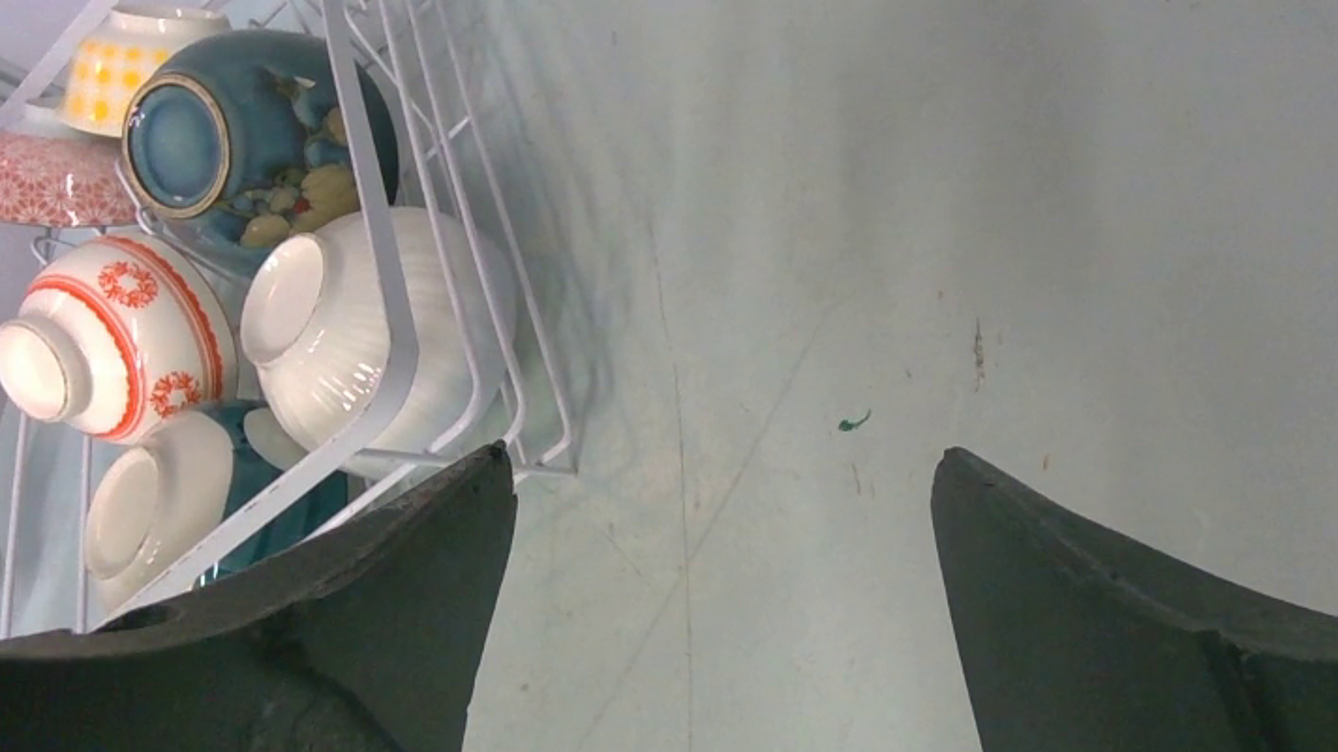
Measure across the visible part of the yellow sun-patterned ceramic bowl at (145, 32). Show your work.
Actual size ≈ 8.5 cm
Edges: (67, 120), (183, 8)
Apparent size = √((183 − 67)² + (120 − 8)²) = 161 px
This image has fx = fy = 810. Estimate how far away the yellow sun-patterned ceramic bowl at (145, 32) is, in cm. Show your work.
Distance from the camera = focal length × actual size ÷ apparent size = 810 × 8.5 ÷ 161 = 42.8 cm
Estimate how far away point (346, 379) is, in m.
0.30
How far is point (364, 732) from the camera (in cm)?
8.7
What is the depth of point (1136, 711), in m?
0.08
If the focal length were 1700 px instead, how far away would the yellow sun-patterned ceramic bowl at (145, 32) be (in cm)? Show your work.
Distance from the camera = focal length × actual size ÷ apparent size = 1700 × 8.5 ÷ 161 = 89.8 cm
